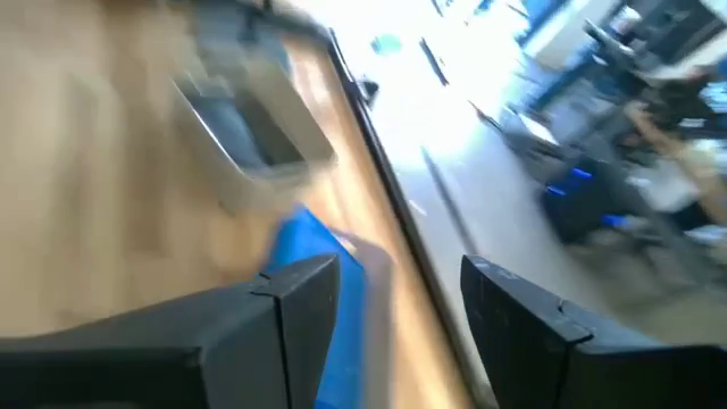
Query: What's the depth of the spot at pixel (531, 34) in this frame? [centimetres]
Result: Approximately 391.7 cm.
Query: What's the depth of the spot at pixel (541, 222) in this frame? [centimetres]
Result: Approximately 268.6 cm.
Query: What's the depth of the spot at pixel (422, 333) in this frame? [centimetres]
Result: Approximately 47.4 cm.
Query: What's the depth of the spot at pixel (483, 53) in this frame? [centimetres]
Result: Approximately 405.3 cm.
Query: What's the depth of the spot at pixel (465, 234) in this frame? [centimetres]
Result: Approximately 209.8 cm.
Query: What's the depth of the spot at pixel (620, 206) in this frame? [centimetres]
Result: Approximately 238.6 cm.
